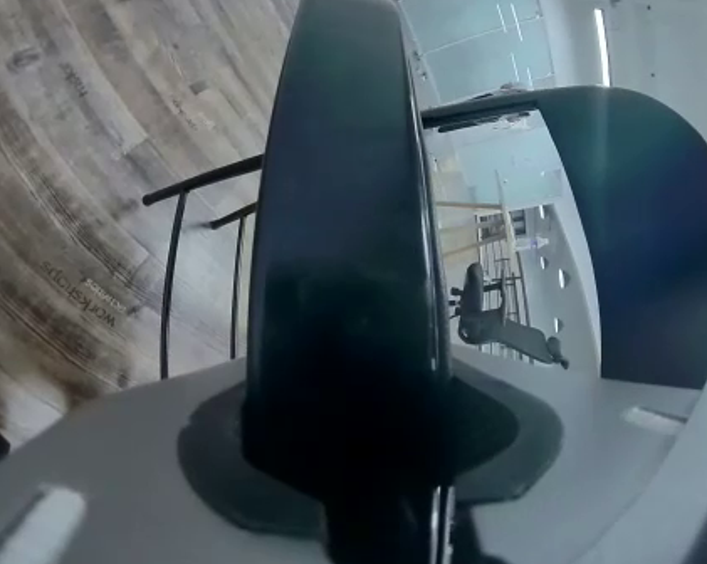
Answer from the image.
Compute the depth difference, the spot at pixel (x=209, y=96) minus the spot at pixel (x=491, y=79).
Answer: -239.3cm.
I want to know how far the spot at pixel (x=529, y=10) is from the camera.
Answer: 183.3cm.
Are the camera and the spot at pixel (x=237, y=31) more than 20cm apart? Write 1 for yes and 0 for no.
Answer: 1
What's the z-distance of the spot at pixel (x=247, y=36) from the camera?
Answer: 60.2cm.
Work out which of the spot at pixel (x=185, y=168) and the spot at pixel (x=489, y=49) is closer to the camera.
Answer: The spot at pixel (x=185, y=168).
